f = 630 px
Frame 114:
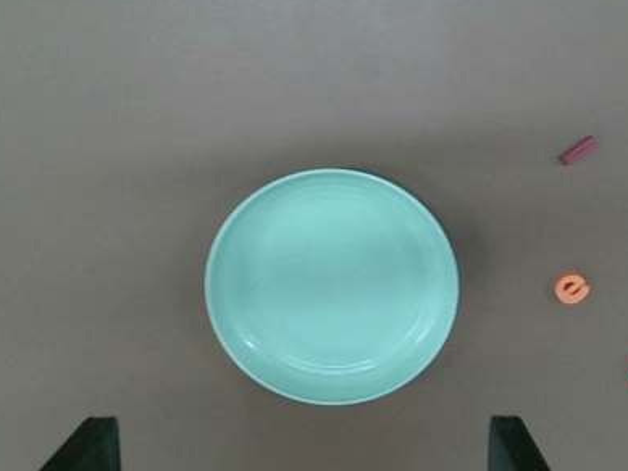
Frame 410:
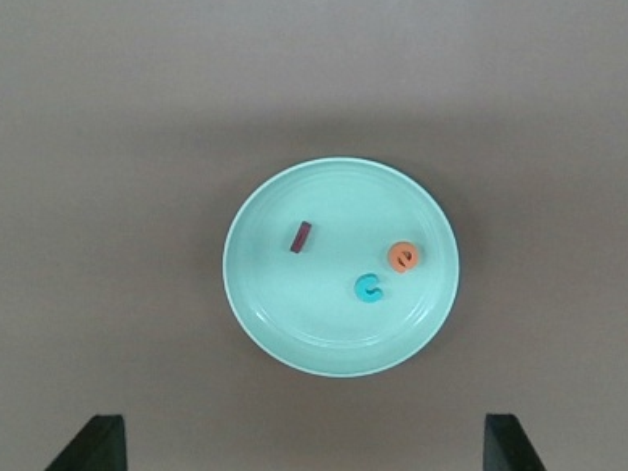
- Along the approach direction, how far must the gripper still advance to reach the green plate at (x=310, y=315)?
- 38.7 cm.
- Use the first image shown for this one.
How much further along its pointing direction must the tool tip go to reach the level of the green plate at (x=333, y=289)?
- 34.6 cm.
